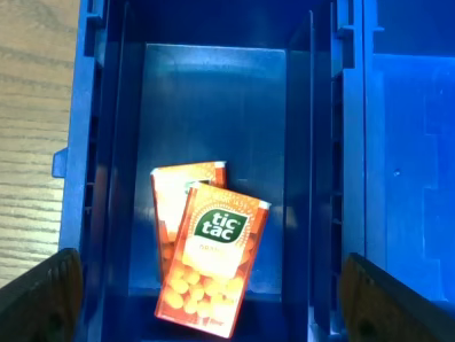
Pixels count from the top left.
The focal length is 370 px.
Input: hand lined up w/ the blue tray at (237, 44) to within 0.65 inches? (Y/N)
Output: N
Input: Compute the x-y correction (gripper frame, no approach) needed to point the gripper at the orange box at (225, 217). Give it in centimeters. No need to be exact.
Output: You'd move 1 centimeter to the right and 3 centimeters down.
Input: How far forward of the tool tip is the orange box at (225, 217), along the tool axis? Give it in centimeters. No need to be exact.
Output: 6 centimeters along the approach axis.
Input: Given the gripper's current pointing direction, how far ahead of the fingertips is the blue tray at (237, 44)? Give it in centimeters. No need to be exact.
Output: Roughly 13 centimeters.
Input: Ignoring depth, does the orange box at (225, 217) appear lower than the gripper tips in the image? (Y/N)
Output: N.
